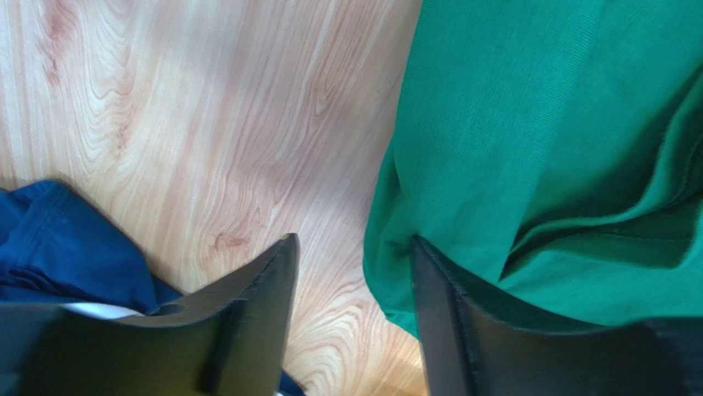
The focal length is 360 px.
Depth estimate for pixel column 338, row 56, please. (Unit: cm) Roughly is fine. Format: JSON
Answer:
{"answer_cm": 14}
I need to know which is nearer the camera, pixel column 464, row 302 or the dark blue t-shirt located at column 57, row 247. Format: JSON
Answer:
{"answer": "pixel column 464, row 302"}
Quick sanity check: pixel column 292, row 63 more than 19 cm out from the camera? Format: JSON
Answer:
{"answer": false}
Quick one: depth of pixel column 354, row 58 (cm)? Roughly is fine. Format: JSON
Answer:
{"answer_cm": 14}
